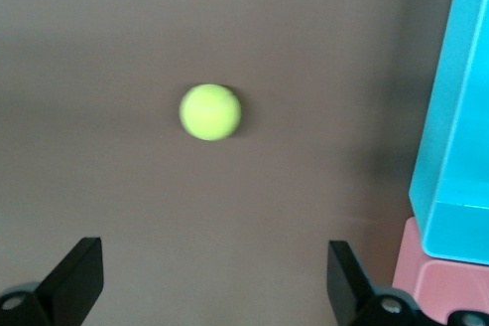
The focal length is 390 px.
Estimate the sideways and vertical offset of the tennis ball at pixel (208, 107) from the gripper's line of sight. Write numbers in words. Left three centimetres and up three centimetres.
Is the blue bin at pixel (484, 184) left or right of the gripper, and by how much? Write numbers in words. Right thirty-one centimetres.
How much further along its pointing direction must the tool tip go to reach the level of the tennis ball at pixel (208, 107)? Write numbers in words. Twenty-eight centimetres.
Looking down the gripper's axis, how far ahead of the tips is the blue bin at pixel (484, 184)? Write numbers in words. Thirty centimetres.
